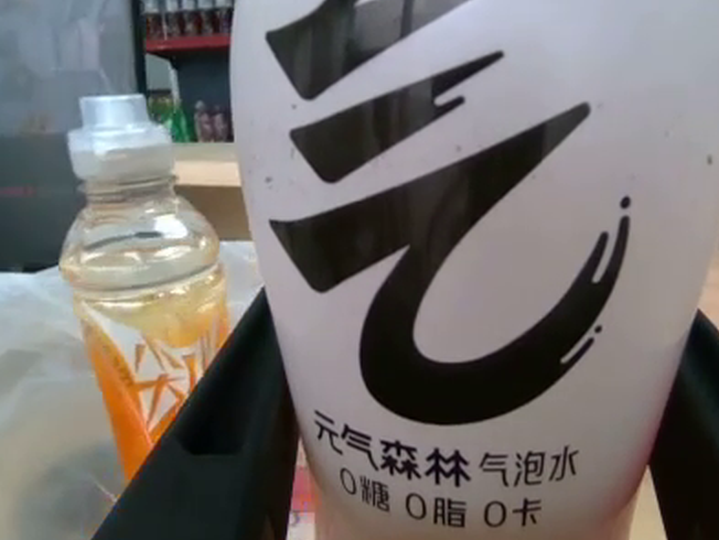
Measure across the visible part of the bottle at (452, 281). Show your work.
Real span ≈ 5.7 cm
Endpoints: (266, 281), (703, 281)
Apparent span = 703 - 266 = 437 px
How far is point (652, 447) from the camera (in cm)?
9.4
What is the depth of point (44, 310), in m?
0.28
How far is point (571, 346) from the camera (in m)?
0.07
